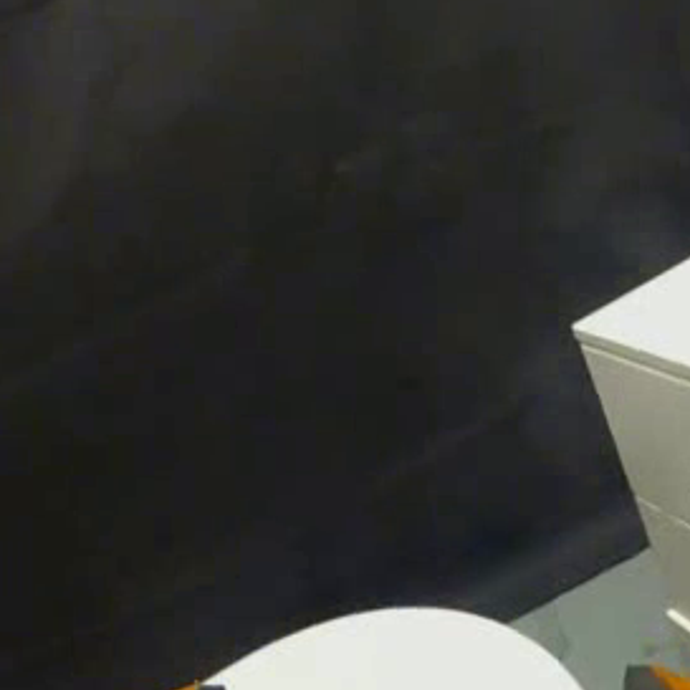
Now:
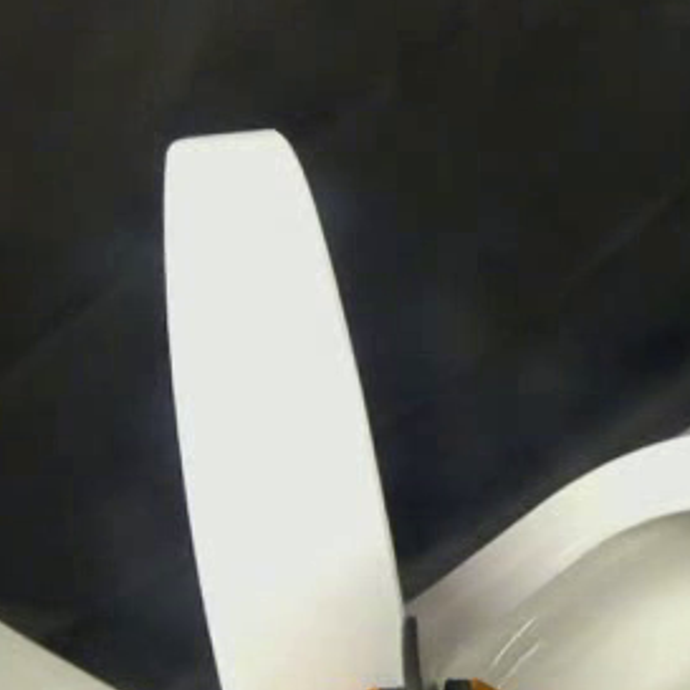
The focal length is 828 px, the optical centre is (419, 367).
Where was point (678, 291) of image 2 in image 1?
[507, 486]
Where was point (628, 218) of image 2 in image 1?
[463, 410]
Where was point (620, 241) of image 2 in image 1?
[451, 432]
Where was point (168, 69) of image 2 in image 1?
[21, 211]
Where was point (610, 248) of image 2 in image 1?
[439, 438]
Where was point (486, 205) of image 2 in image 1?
[316, 383]
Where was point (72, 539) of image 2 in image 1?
out of view
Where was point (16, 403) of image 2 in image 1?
out of view
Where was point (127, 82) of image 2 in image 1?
out of view
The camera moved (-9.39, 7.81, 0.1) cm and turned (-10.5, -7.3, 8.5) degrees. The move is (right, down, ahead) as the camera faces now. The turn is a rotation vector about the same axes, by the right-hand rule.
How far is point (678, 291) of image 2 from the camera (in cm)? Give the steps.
In image 1: (507, 486)
Lens distortion: too large to triangulate
Depth by eye ~ 119.2 cm
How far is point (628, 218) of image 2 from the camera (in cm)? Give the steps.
In image 1: (463, 410)
Lens distortion: too large to triangulate
Depth by eye ~ 111.3 cm
